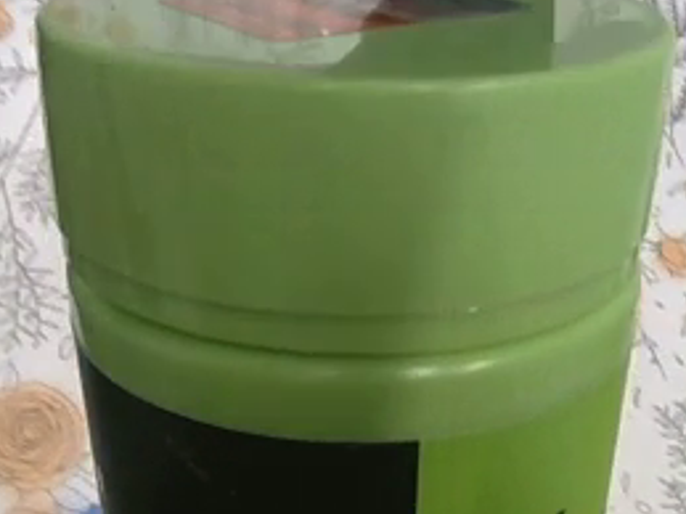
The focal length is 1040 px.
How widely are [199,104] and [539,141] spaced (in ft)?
0.070

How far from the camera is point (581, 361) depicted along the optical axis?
0.078 m

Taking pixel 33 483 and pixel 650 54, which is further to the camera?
pixel 33 483

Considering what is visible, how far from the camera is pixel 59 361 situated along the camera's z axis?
38.7 centimetres

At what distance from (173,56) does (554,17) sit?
0.033 meters

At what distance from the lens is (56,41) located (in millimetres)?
74

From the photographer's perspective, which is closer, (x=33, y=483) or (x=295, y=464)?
(x=295, y=464)

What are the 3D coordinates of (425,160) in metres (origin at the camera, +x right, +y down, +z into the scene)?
(0.005, -0.006, 0.066)

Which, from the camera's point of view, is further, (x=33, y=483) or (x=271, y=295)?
(x=33, y=483)

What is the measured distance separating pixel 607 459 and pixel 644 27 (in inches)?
1.42

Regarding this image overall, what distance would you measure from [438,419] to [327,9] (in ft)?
0.111

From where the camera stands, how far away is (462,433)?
74mm

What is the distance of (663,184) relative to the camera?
1.518 feet

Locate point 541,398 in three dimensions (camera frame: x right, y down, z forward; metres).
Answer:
(0.015, 0.011, 0.076)

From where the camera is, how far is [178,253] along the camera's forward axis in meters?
0.071

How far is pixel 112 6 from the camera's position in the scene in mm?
83

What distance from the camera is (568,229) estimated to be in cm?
7.2

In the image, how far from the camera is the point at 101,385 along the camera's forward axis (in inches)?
3.29

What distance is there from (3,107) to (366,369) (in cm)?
38.2

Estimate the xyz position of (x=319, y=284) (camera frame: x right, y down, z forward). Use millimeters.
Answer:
(-2, 2, 69)
